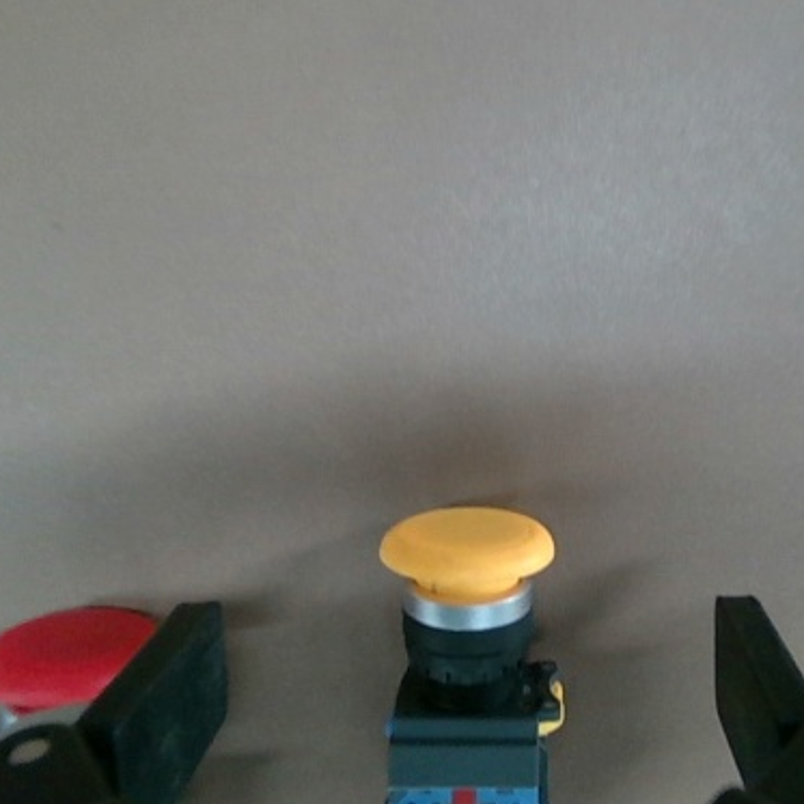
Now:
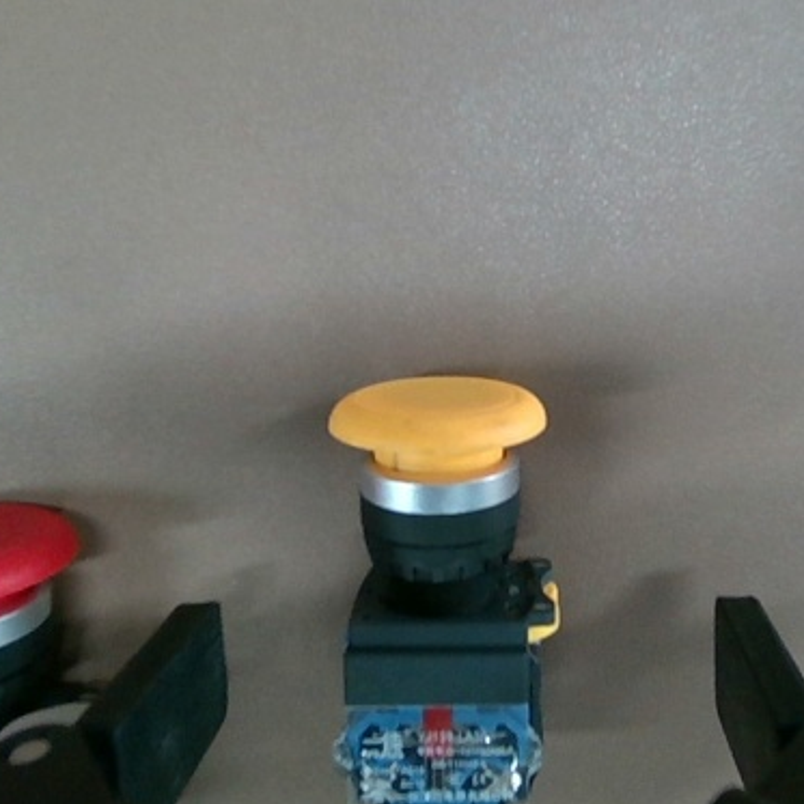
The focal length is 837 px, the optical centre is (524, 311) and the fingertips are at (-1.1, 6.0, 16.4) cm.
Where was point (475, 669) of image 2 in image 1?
[495, 758]
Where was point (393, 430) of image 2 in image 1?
[432, 562]
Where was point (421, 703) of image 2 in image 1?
[450, 786]
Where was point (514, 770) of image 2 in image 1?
out of view
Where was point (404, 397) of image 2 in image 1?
[440, 531]
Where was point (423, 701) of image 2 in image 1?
[452, 784]
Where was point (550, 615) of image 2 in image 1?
[556, 712]
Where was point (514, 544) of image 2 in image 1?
[527, 650]
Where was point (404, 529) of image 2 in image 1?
[439, 641]
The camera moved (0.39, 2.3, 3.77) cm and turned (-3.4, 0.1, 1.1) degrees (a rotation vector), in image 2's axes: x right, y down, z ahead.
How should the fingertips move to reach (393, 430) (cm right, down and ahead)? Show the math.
Match in image 1: (432, 562)
Lens distortion: small
Corrected for the turn = (432, 562) rotated by (3.4, -0.1, -1.1) degrees = (436, 510)
Parallax in y = 510 − 430 = 80 px
Pixels from centre = 510 − 311 = 199 px
Depth = (focal length × move down − pixels from centre × move ahead) ÷ parallax = (837 × 2.3 − 199 × 3.77) ÷ 80 = (1925.1 − 750.23) ÷ 80 = 1174.87 ÷ 80 = 14.7 cm
Right of the camera = (x − centre x) × depth ÷ focal length = (393 − 524) × 14.7 ÷ 837 = -2.3 cm
Down from the camera = (y − centre y) × depth ÷ focal length = (430 − 311) × 14.7 ÷ 837 = 2.1 cm
Offset = (right, down, depth) − fingertips = (-2.3, 2.1, 14.7) − (-1.1, 6.0, 16.4) = (-1.2, -3.9, -1.7) cm
Between the fingers? no
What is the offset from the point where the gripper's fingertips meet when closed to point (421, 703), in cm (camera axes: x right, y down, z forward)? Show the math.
Match in image 1: (450, 786)
Lens distortion: small
Corrected for the turn = (450, 786) rotated by (3.4, -0.1, -1.1) degrees = (459, 724)
Parallax in x = 459 − 421 = 38 px
Pixels from centre = 459 − 524 = -65 px
Depth = (focal length × move right − pixels from centre × move ahead) ÷ parallax = (837 × 0.39 − (-65) × 3.77) ÷ 38 = (326.43 − (-245.05)) ÷ 38 = 571.48 ÷ 38 = 15.0 cm
Right of the camera = (x − centre x) × depth ÷ focal length = (421 − 524) × 15.0 ÷ 837 = -1.8 cm
Down from the camera = (y − centre y) × depth ÷ focal length = (703 − 311) × 15.0 ÷ 837 = 7.0 cm
Offset = (right, down, depth) − fingertips = (-1.8, 7.0, 15.0) − (-1.1, 6.0, 16.4) = (-0.7, 1.0, -1.4) cm
Between the fingers? yes
